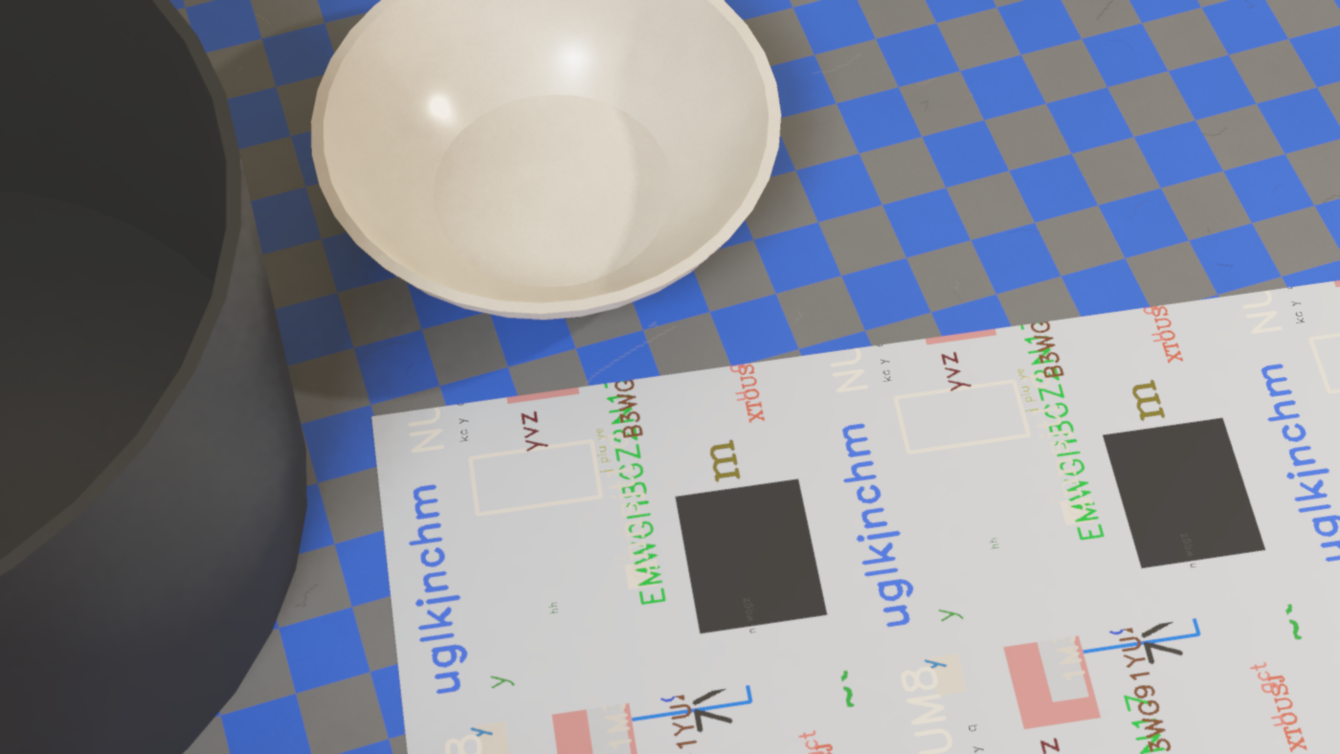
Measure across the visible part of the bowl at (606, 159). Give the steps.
True size ~ 11.3 cm
Opposite edges: (313, 159), (774, 159)
Apparent size = 774 - 313 = 461 px
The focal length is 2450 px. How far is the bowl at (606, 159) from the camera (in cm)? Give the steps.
Depth = focal length * true size / apparent size = 2450 * 11.3 / 461 = 60.1 cm
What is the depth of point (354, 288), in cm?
62.2
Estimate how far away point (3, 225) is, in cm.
63.0
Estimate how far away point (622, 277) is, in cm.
61.4
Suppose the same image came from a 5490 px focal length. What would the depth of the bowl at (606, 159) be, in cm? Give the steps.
Depth = focal length * true size / apparent size = 5490 * 11.3 / 461 = 134.6 cm
